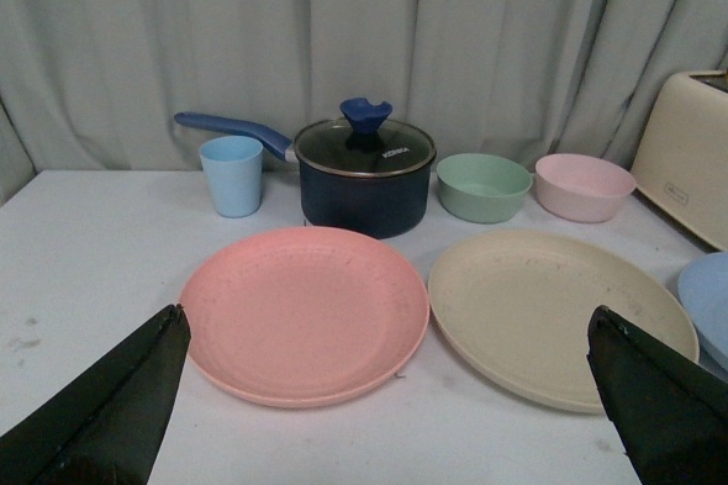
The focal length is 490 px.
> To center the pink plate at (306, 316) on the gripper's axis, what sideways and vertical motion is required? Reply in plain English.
Aligning the claw with the pink plate at (306, 316) in the end effector's frame takes 3.4 cm to the left and 25.8 cm down.
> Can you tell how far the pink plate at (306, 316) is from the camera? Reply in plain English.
From the viewpoint of this photo, the pink plate at (306, 316) is 47.1 cm away.
